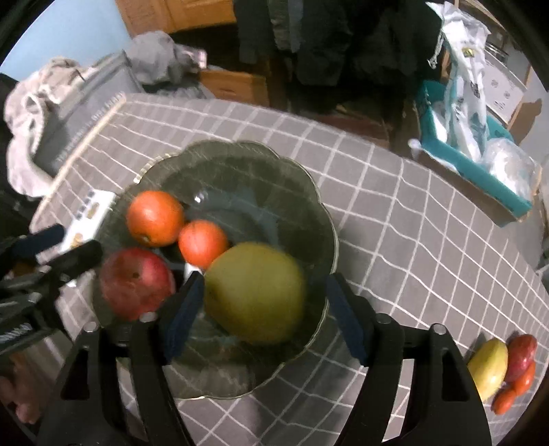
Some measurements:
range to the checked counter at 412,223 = 17.5 centimeters
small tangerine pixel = 203,243
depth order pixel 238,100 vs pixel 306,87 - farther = Pixel 238,100
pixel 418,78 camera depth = 29.6 centimeters
